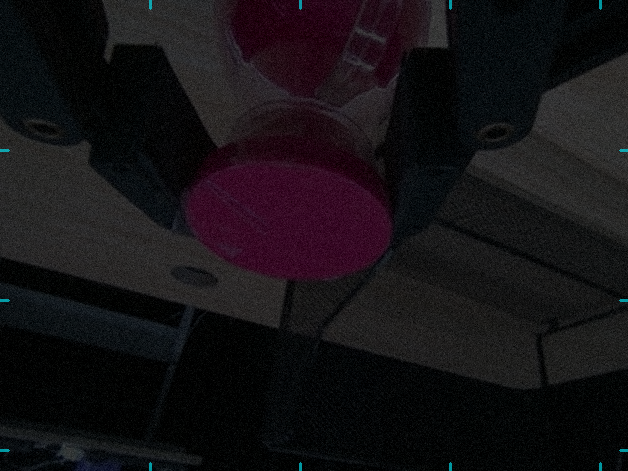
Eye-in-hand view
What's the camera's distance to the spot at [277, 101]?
Close to 0.076 metres.

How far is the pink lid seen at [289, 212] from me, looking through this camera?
About 0.073 metres.

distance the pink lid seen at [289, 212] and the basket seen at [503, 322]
They're about 0.447 metres apart.

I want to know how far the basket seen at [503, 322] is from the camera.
0.454 metres or so.

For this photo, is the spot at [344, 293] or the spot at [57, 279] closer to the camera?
The spot at [344, 293] is in front.

